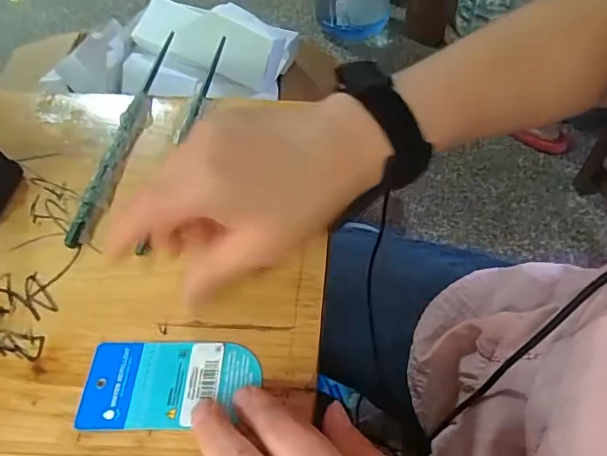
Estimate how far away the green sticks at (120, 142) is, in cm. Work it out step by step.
Opposite edges: (173, 32), (71, 248)
Actual size ≈ 18.5 cm
Size in the image = √((173 - 71)² + (248 - 32)²) = 239 px
Focal length ≈ 490 px
Depth = focal length · actual size / size in the image = 490 · 18.5 / 239 = 37.9 cm
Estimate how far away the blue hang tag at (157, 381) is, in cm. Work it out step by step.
Opposite edges: (83, 386), (260, 386)
Actual size ≈ 9.6 cm
Size in the image = 260 - 83 = 177 px
Depth = focal length · actual size / size in the image = 490 · 9.6 / 177 = 26.6 cm
